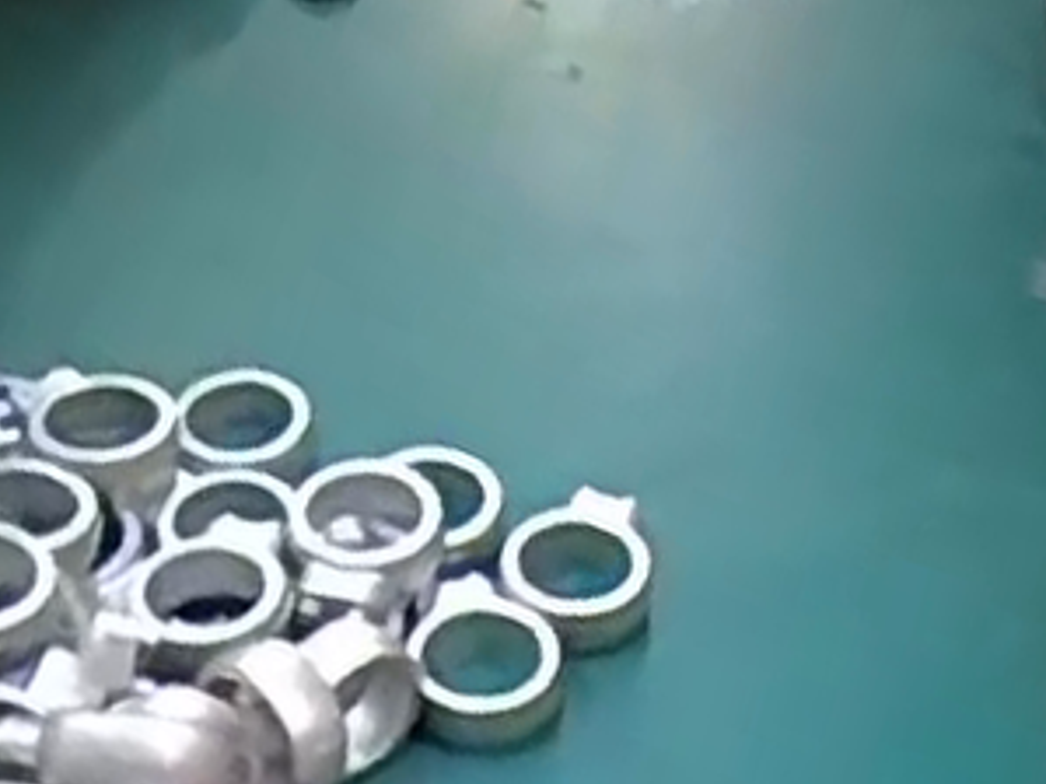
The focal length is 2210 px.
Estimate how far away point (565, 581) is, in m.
0.382
